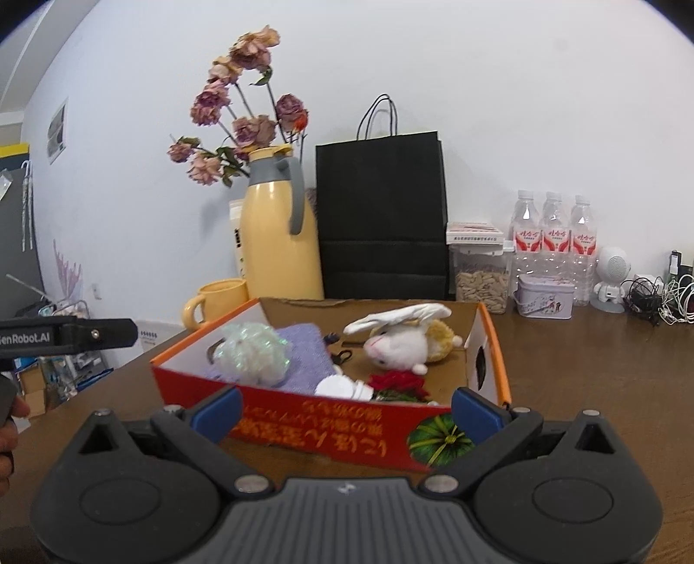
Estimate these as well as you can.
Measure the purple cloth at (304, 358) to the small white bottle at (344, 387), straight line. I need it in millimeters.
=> 62 mm
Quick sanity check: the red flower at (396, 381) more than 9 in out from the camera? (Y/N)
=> Y
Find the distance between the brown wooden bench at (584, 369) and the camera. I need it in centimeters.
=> 32.9 cm
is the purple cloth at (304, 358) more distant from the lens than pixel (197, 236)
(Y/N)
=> N
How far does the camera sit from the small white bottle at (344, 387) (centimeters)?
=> 28.7 cm
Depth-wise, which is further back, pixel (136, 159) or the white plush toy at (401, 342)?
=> pixel (136, 159)
